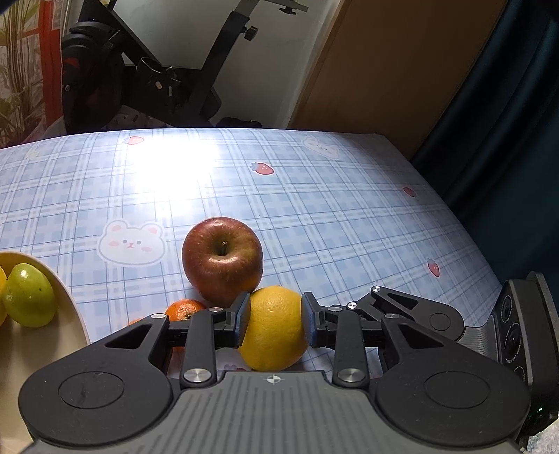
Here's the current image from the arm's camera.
<question>the depth at the yellow lemon near column 274, row 328? Tell me briefly.</question>
<answer>5.5 inches or so.</answer>
<question>Quick check: how far is the spot at pixel column 177, row 175 from the tabletop near column 314, row 210? Tell me briefly.</question>
<answer>Looks like 6.6 inches.</answer>
<question>How far is it from the yellow lemon near column 274, row 328 over to the spot at pixel column 405, row 279? Tell me briefly.</question>
<answer>~8.5 inches</answer>
<question>Report the depth value at the spot at pixel column 454, row 200. Tell me briefly.</question>
<answer>20.5 inches from the camera.</answer>
